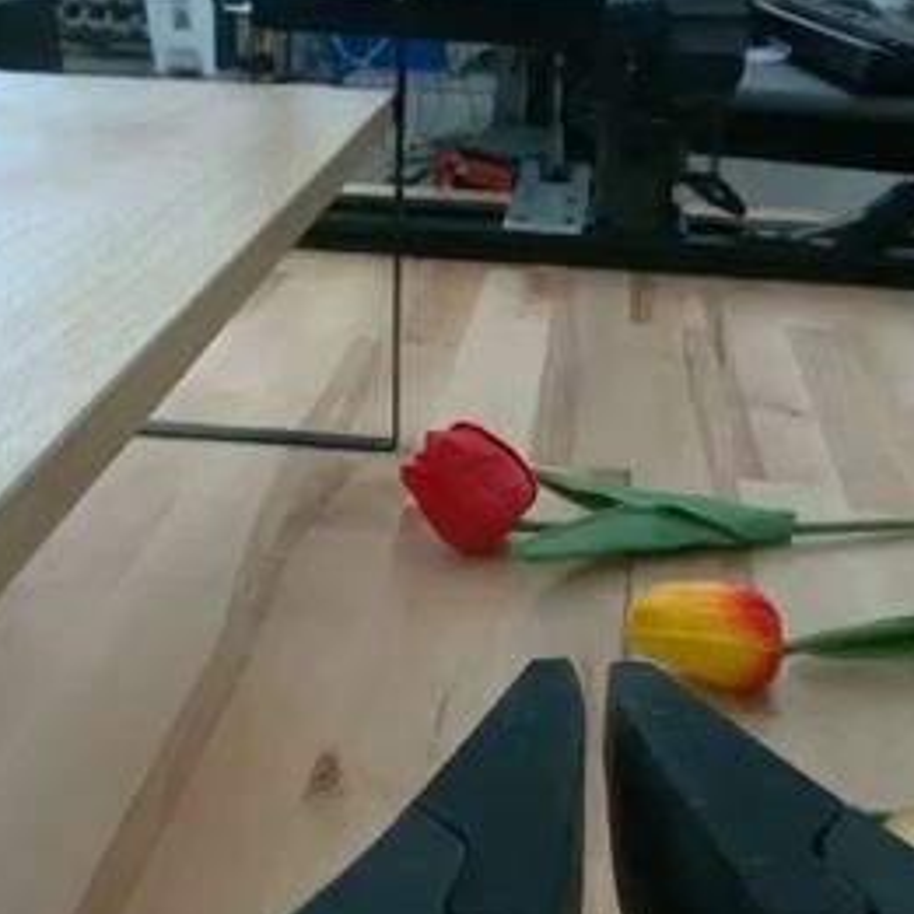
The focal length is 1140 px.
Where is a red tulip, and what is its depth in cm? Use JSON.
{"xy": [471, 485], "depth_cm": 40.4}
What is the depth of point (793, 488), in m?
0.462
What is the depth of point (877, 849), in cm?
6.8
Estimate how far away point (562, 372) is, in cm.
55.3
